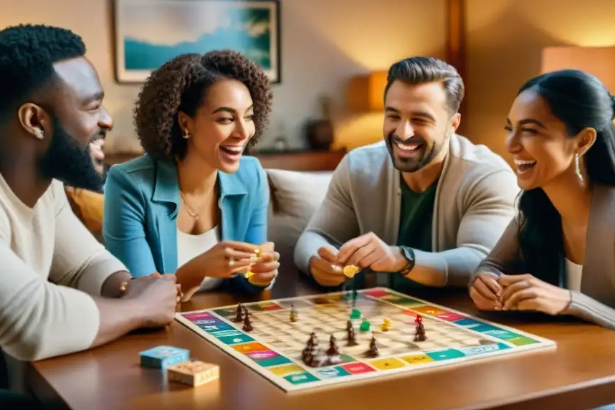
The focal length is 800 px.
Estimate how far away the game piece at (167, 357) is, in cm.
145.5
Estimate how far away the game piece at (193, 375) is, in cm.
137.3
